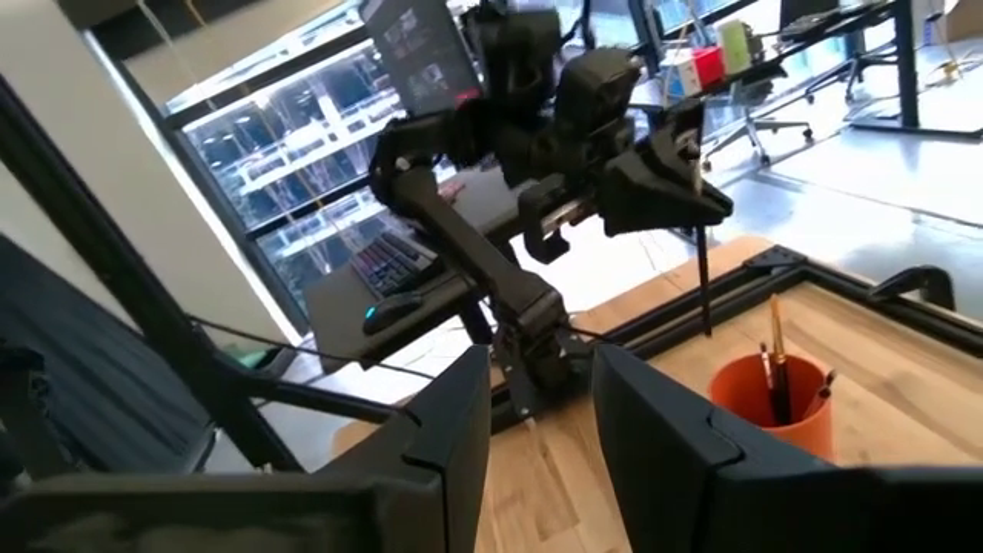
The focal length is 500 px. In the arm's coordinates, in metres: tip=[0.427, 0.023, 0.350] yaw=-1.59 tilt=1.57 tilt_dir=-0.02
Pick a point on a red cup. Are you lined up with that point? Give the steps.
Red cup: pixel (739, 384)
Where the gripper would land, going straight down: below the picture
Gap right in the picture ~ 0.098 m
Gap up in the picture ~ 0.267 m
Picture right, in the arm's axes = (cos(yaw), sin(yaw)) = (cos(-1.59), sin(-1.59)) = (-0.019, -1.000)
Picture up, in the arm's axes = (-sin(yaw), cos(yaw)) = (1.000, -0.019)
Move = gap right * picture right + gap up * picture up = 0.098 * (-0.019, -1.000) + 0.267 * (1.000, -0.019) = (0.265, -0.103) m
Target = tip + move = (0.427, 0.023) + (0.265, -0.103) = (0.692, -0.080) m
Length of the move = sqrt(0.265**2 + (-0.103)**2) = 0.284 m
Lined up (within 0.02 m)? 0.284 >= 0.02, so no
